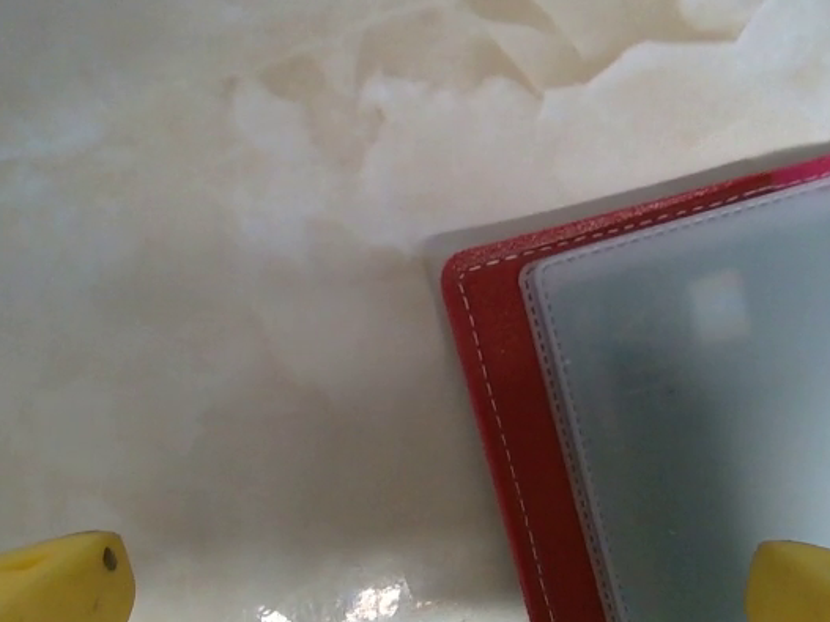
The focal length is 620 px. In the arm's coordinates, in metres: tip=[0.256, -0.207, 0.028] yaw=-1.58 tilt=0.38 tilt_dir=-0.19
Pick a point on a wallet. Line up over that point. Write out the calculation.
Wallet: at (704, 359)
Spot straight below the gripper: (432, 525)
Error right in the image ≈ 0.048 m
Error up in the image ≈ 0.030 m
Image right, in the arm's axes = (cos(yaw), sin(yaw)) = (cos(-1.58), sin(-1.58)) = (-0.009, -1.000)
Image up, in the arm's axes = (-sin(yaw), cos(yaw)) = (1.000, -0.009)
Move = error right × image right + error up × image up = 0.048 × (-0.009, -1.000) + 0.030 × (1.000, -0.009) = (0.030, -0.048) m
Target = tip + move = (0.256, -0.207) + (0.030, -0.048) = (0.286, -0.255) m
Length of the move = √(0.030² + (-0.048)²) = 0.057 m
Lined up before moving (within 0.02 m)? 0.057 ≥ 0.02, so no
